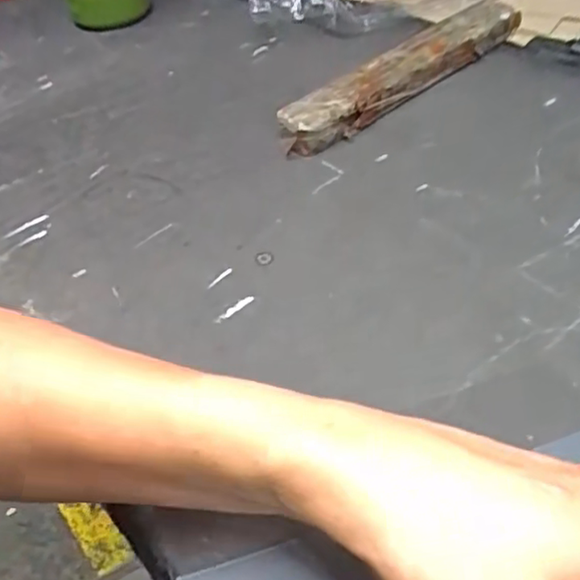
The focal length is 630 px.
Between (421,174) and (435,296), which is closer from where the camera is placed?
(435,296)

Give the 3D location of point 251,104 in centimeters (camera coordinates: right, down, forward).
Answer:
(-3.5, -16.6, 56.0)

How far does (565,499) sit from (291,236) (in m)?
0.292

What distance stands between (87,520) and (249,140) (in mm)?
962

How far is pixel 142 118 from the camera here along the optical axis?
57.5 centimetres

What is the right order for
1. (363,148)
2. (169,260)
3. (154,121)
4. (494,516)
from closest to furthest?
1. (494,516)
2. (169,260)
3. (363,148)
4. (154,121)

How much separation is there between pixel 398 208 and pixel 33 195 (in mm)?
291

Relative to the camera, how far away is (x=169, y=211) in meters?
0.478

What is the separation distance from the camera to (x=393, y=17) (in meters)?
0.669

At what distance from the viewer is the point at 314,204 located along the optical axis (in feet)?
1.537

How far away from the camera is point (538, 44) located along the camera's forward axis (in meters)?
0.645

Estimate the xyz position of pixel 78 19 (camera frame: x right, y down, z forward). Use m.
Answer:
(-0.258, -0.330, 0.766)

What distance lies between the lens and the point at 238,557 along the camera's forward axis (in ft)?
0.932

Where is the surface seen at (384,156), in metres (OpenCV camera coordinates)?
(0.077, -0.108, 0.504)

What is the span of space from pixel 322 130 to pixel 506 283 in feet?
0.656

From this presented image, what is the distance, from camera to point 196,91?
60.9 cm

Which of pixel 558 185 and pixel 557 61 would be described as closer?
pixel 558 185

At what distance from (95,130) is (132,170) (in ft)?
0.286

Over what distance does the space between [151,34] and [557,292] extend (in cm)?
54.7

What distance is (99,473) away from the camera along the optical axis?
0.792 feet

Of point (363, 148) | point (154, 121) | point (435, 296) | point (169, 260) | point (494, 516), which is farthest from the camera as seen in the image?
point (154, 121)

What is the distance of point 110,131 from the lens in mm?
569

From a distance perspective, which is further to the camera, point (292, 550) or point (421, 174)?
point (421, 174)
